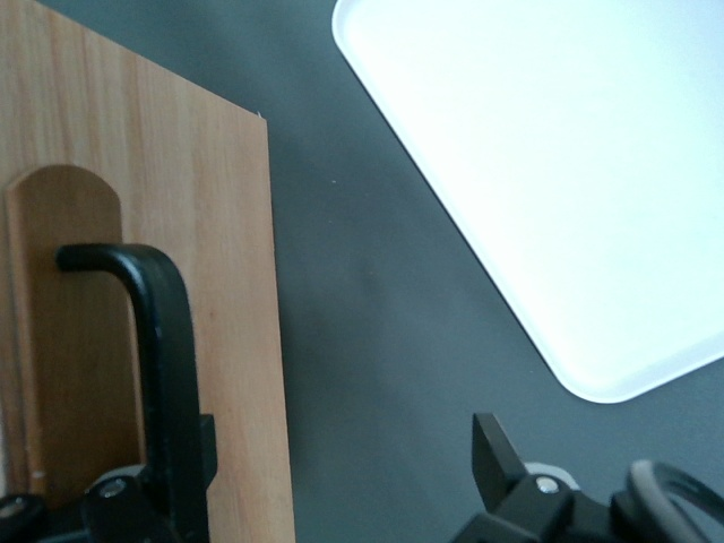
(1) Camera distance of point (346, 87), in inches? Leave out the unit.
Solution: 14.7
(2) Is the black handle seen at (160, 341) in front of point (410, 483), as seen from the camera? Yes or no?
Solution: Yes
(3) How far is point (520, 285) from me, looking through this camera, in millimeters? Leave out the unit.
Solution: 331
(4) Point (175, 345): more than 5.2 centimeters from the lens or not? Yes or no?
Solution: Yes
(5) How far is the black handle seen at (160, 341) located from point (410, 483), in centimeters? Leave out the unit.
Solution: 33.2
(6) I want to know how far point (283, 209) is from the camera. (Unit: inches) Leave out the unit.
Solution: 15.9
